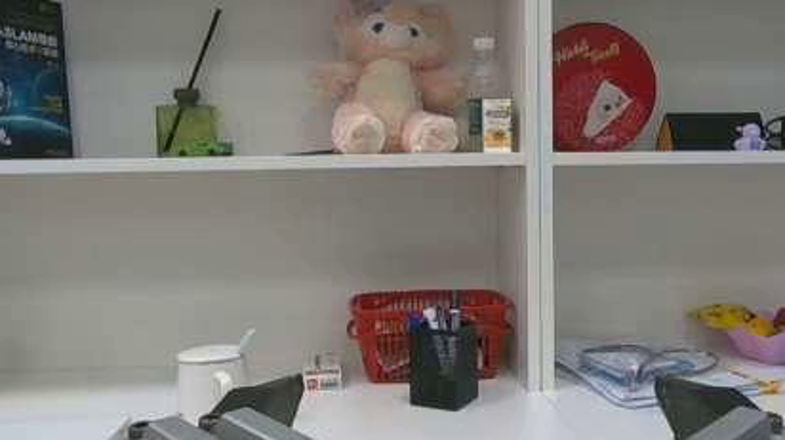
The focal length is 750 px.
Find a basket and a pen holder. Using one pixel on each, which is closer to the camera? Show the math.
Basket: at (383, 326), depth: about 107.5 cm
Pen holder: at (442, 357), depth: about 97.7 cm
Comparison: 97.7 < 107.5
Closer to the camera: pen holder
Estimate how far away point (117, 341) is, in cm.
121.7
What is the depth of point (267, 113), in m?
1.22
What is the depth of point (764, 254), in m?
1.33
